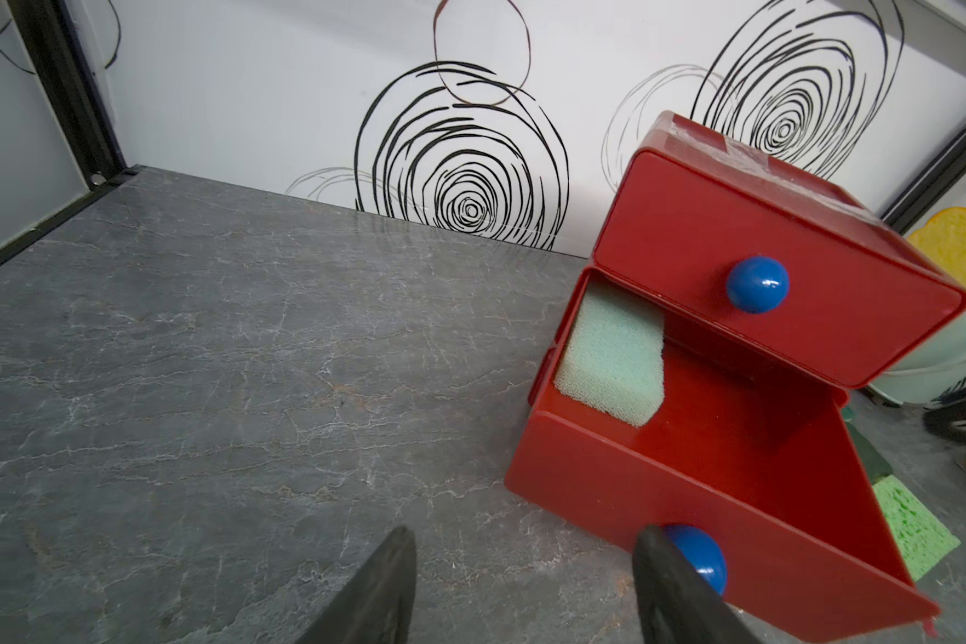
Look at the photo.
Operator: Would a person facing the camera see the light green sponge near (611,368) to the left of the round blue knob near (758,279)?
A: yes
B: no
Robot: B: no
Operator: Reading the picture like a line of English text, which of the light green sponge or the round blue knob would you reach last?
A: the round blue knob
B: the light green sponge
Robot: A: the round blue knob
